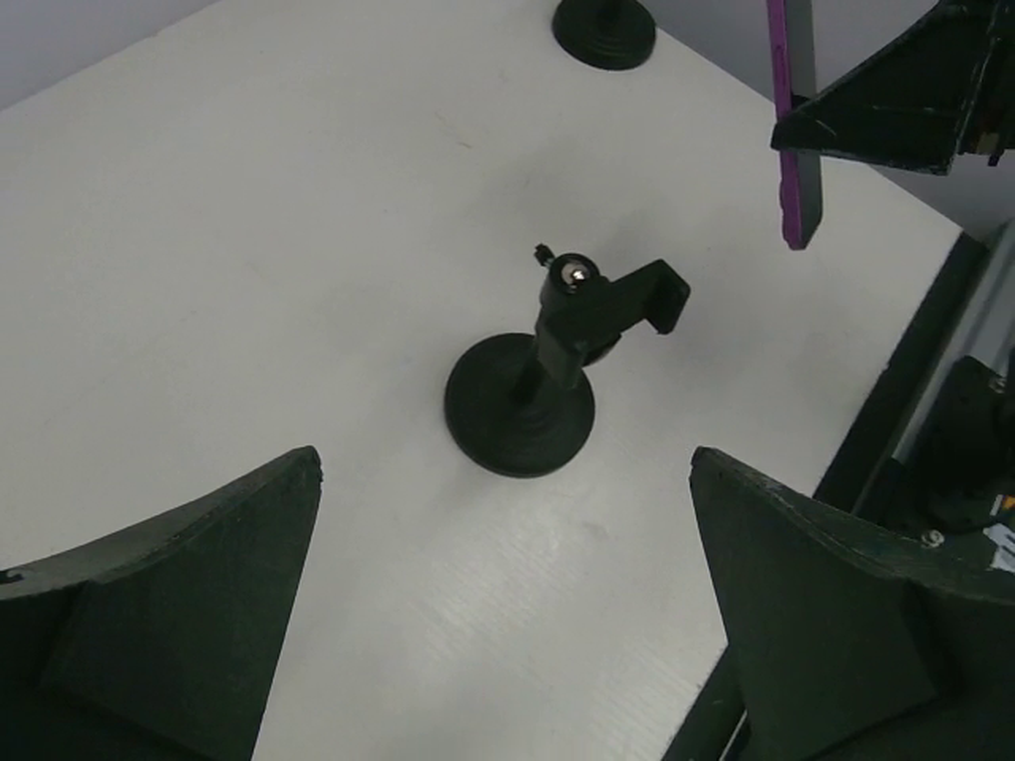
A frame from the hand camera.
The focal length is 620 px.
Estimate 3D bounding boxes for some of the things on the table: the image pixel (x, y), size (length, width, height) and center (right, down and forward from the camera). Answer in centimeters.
1. black phone stand: [517, 405], [10.6, 9.8, 19.0], [1.9, -1.6, 38.1] cm

